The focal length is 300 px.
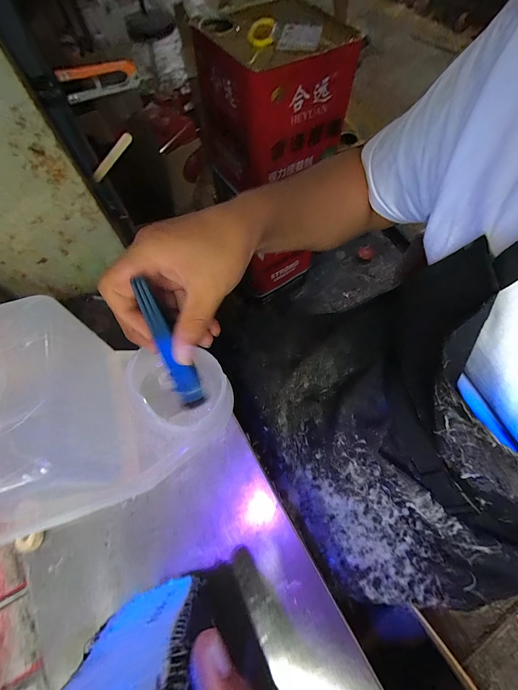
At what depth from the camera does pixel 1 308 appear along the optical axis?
20.2cm

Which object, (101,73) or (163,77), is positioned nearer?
(101,73)

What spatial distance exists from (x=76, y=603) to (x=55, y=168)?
388mm

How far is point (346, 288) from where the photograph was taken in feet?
3.867

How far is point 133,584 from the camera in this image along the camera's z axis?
10.71 inches

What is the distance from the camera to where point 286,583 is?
0.893 ft

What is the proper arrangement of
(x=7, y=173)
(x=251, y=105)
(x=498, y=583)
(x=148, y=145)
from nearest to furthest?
(x=7, y=173), (x=498, y=583), (x=251, y=105), (x=148, y=145)

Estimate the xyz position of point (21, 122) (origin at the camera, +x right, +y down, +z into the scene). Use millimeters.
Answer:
(-182, -171, 229)

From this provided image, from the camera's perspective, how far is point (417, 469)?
0.346 m

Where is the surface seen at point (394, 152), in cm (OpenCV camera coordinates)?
(13.0, -18.6, 28.8)

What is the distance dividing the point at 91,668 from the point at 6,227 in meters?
0.345

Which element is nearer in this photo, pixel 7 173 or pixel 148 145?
pixel 7 173

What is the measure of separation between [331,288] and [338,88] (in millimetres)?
672

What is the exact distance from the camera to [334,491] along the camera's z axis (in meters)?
0.404

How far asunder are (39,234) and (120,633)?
345mm

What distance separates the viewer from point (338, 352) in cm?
41.9

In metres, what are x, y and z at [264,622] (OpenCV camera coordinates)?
(0.005, 0.241, 0.259)

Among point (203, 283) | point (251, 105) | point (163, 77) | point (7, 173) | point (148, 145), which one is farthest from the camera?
point (163, 77)

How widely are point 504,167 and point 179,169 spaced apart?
3.218ft

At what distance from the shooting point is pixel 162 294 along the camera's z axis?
9.79 inches

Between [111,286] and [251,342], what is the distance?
0.984ft

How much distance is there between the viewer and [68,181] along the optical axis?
277 mm

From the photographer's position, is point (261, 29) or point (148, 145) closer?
point (261, 29)
